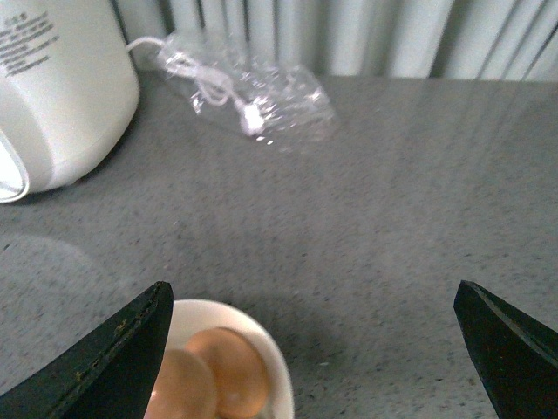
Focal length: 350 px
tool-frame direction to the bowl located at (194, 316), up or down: down
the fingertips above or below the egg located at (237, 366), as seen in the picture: above
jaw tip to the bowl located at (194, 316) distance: 0.128 metres
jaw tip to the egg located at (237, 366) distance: 0.111 metres
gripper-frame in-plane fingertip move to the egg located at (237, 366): left 0.031 metres, down 0.097 metres
